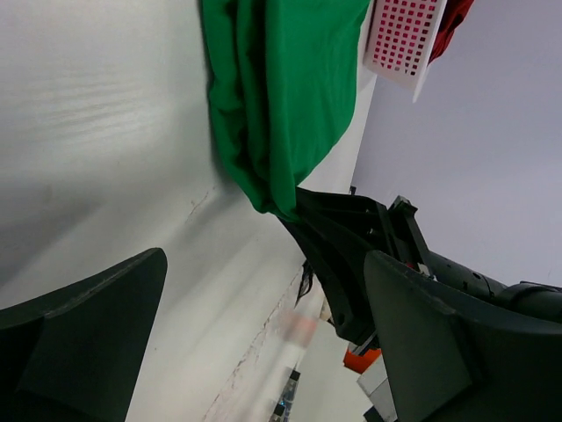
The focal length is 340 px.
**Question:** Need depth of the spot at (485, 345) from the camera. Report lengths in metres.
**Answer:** approximately 0.064 metres

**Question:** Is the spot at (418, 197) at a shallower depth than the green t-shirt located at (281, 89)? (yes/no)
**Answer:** no

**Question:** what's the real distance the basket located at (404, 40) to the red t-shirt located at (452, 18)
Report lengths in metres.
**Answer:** approximately 0.075 metres

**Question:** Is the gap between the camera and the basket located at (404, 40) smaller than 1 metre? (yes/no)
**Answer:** yes

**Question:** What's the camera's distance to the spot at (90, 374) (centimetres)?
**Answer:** approximately 9.1 centimetres

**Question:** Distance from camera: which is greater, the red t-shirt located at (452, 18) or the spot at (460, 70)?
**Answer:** the spot at (460, 70)

